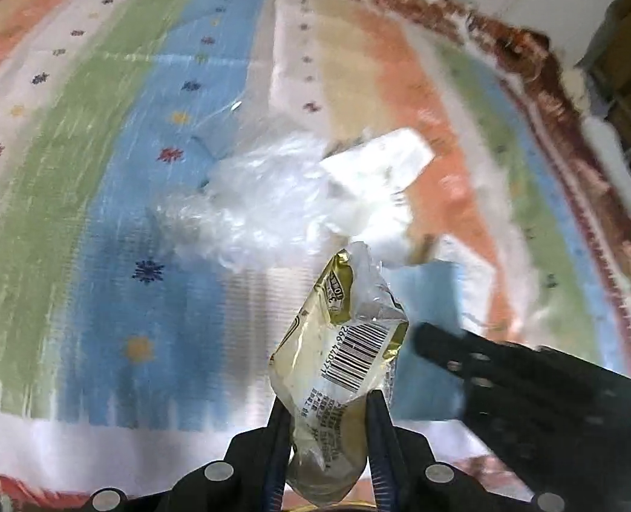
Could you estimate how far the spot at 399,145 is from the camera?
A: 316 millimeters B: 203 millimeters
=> A
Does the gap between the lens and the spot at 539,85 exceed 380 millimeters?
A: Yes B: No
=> A
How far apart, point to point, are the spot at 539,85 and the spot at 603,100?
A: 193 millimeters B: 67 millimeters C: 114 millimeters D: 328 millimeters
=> D
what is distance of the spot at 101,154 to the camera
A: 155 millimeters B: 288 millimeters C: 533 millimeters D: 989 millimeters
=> B
